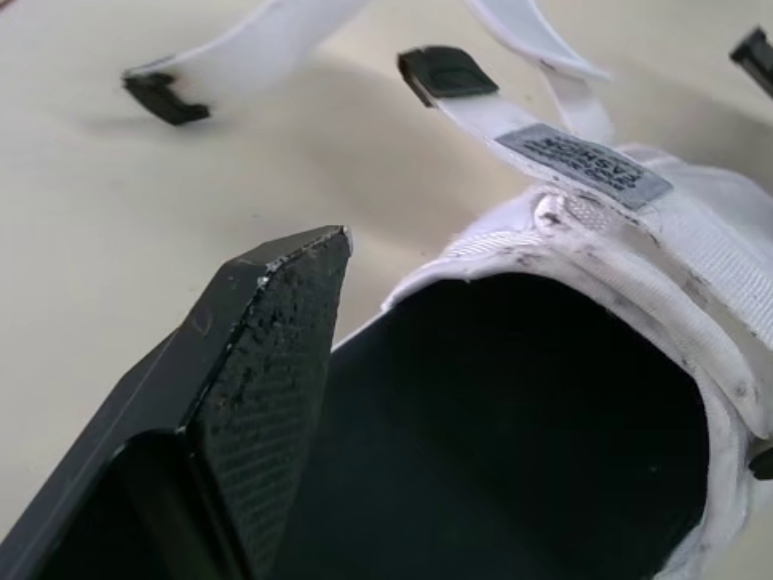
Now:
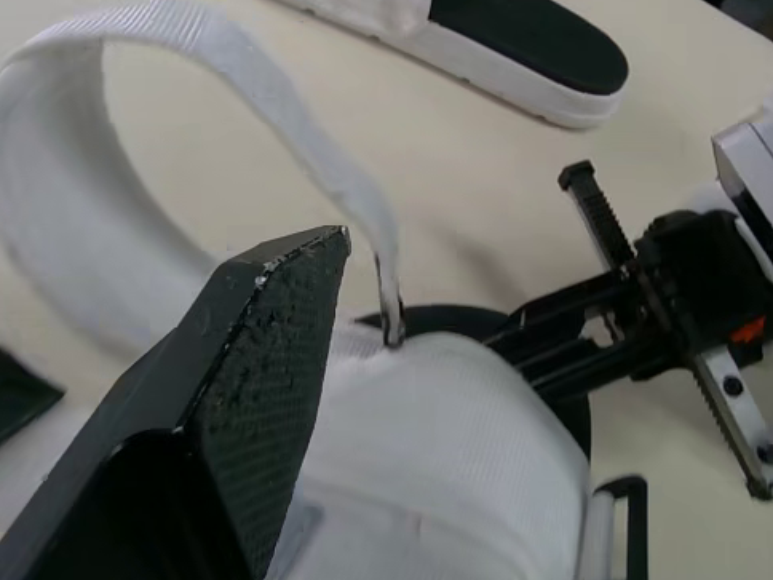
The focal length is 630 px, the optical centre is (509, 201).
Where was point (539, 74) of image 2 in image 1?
out of view
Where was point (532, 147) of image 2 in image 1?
[633, 4]
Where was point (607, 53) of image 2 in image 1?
out of view
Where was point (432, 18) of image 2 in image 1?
out of view
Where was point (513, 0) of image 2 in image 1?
out of view
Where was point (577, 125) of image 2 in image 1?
out of view
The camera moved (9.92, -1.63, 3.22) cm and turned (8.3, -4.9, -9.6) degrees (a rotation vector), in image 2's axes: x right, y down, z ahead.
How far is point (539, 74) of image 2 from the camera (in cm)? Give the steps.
Match in image 1: out of view, so can't triangulate
Depth ≈ 31.6 cm
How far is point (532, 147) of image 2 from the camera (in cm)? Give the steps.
Match in image 1: (633, 4)
Lens distortion: small
Corrected for the turn = (633, 4) rotated by (-8.3, 4.9, 9.6) degrees = (709, 124)
Shift in x = 709 − 532 = 177 px
Pixels from centre = 709 − 509 = 200 px
Depth = (focal length × move right − pixels from centre × move ahead) ÷ shift = (630 × 9.92 − 200 × 3.22) ÷ 177 = (6249.6 − 644) ÷ 177 = 5605.6 ÷ 177 = 31.7 cm
